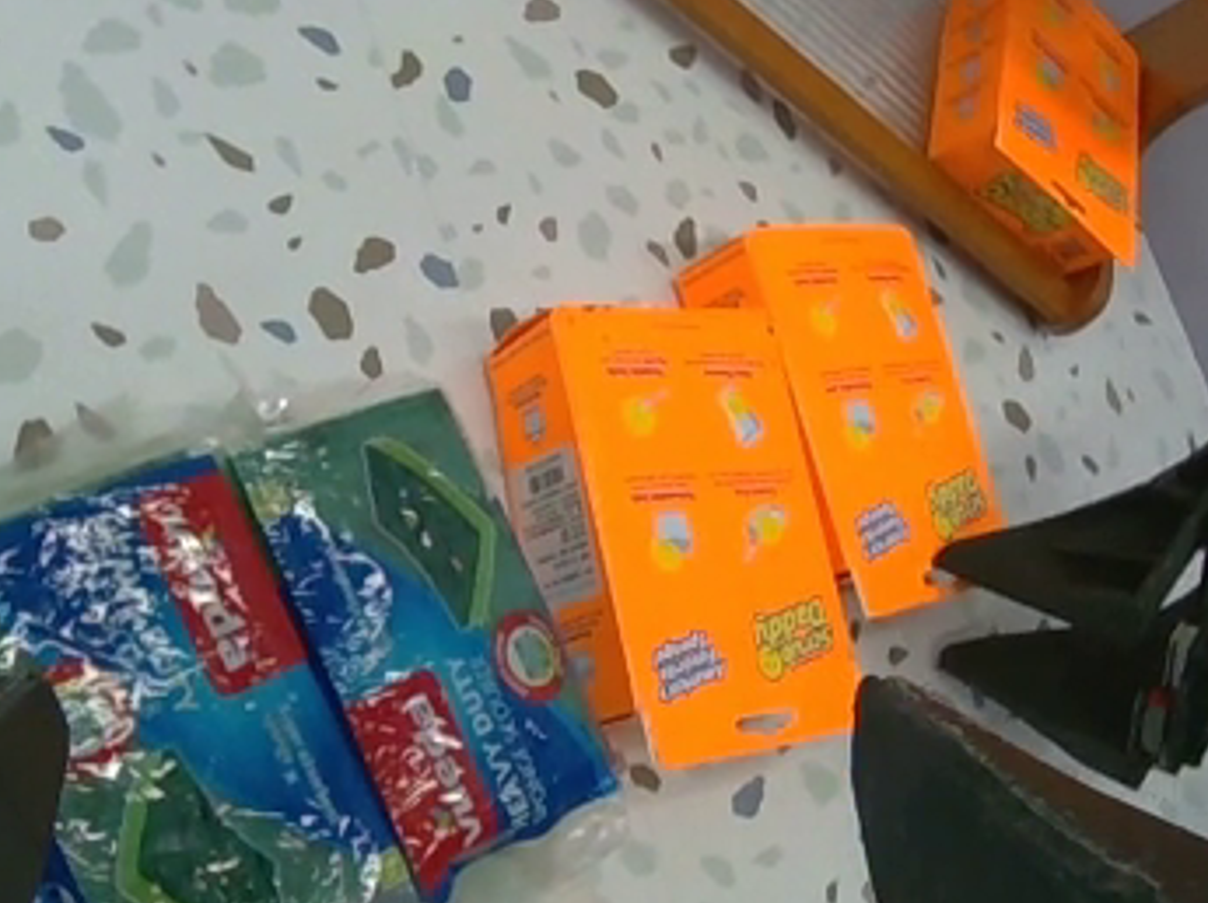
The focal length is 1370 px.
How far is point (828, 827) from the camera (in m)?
0.503
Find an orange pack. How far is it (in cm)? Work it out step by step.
Position in the image: (656, 463)
Endpoints: (616, 309), (723, 758)
Apparent size = sqrt((723 - 616)**2 + (758 - 309)**2) = 462 px
Real size ~ 15.1 cm
Distance from the camera = focal length * real size / apparent size = 1370 * 15.1 / 462 = 44.8 cm
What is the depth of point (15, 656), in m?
0.293
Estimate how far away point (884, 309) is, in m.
0.544
